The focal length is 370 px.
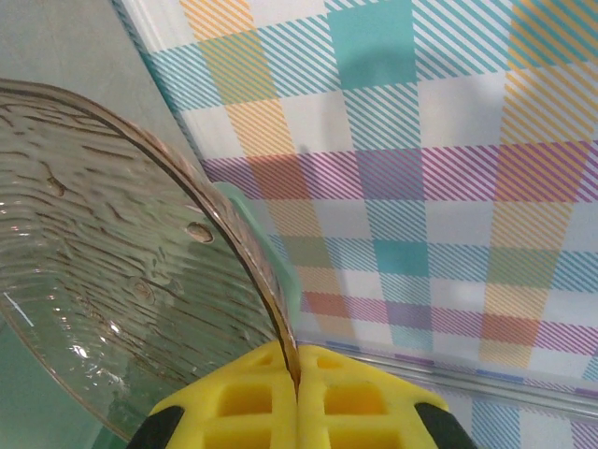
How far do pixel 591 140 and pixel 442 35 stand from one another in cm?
19.9

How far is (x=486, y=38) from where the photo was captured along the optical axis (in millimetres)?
358

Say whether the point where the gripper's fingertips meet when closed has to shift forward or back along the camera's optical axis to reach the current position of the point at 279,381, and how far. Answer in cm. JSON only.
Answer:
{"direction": "back", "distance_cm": 2.1}

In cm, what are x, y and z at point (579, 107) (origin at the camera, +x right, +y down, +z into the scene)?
(29.3, -12.1, 37.2)

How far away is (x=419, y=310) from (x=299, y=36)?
0.538 meters

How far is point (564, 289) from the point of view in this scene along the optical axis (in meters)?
0.550

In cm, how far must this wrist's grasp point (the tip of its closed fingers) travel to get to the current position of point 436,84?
39.8

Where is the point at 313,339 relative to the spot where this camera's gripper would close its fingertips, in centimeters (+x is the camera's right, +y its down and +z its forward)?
(5.1, 26.0, 86.4)

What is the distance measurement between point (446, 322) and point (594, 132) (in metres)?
0.436

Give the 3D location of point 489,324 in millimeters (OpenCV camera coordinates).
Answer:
(360, 181, 671)

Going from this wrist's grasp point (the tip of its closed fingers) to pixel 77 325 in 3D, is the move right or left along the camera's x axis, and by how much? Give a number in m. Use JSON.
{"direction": "left", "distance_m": 0.095}

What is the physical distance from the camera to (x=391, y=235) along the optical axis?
1.948 feet

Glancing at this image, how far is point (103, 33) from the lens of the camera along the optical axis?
43.0 centimetres

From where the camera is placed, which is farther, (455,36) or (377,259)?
(377,259)

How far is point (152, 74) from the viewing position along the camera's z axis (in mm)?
519

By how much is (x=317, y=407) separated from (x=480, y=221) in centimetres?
52.0

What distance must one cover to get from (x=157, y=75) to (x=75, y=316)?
452 millimetres

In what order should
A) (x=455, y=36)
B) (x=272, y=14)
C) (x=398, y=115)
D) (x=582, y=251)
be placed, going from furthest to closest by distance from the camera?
(x=582, y=251) > (x=398, y=115) > (x=272, y=14) > (x=455, y=36)

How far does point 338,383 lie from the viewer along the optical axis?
0.071 m

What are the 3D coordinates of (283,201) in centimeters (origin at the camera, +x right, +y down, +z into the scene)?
(-1.7, -4.1, 62.2)

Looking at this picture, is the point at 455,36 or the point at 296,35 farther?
the point at 296,35

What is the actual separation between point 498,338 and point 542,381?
0.169 meters

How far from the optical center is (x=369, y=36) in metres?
0.392

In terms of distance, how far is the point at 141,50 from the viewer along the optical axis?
495 millimetres

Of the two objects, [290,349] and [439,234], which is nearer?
[290,349]

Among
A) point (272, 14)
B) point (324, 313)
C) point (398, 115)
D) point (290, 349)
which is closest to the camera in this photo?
point (290, 349)

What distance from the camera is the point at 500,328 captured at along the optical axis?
26.36 inches
